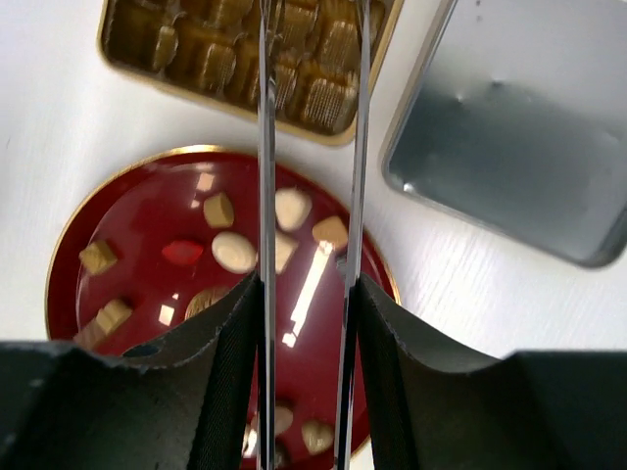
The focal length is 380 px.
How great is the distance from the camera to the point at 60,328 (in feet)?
1.092

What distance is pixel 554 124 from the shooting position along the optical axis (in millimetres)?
276

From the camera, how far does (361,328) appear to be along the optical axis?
0.119 meters

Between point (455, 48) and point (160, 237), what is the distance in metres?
0.274

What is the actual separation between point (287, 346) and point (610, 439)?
0.310 metres

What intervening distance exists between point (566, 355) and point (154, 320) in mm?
351

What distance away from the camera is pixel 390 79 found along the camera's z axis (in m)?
0.285

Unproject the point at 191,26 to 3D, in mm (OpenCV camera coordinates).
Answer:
(-87, -147, 269)

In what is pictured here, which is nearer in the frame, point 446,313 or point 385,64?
point 385,64

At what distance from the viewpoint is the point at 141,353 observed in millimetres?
69

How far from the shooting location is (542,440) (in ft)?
0.104

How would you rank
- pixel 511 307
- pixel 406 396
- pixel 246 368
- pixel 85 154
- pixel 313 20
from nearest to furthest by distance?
pixel 406 396 < pixel 246 368 < pixel 313 20 < pixel 511 307 < pixel 85 154

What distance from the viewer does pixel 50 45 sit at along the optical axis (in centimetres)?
31.2

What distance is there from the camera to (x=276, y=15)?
27.4 cm

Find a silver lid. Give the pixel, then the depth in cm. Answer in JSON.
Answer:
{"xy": [509, 127], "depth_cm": 28.0}

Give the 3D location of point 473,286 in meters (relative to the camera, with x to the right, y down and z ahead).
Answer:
(0.126, 0.041, 0.302)

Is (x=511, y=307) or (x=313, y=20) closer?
(x=313, y=20)

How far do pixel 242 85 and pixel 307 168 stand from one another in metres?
0.078
